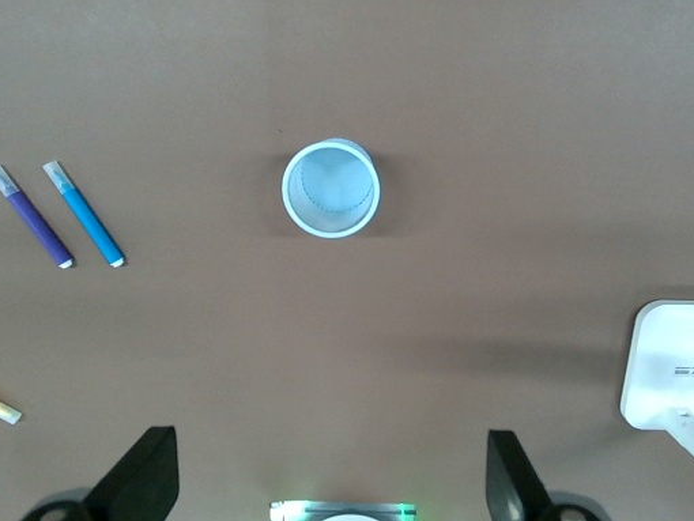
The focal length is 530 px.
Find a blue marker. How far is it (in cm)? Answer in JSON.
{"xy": [60, 180], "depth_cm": 57.8}
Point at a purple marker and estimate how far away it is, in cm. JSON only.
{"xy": [21, 202], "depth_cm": 58.2}
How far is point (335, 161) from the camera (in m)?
0.558
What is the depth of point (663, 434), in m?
0.671
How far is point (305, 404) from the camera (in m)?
0.663
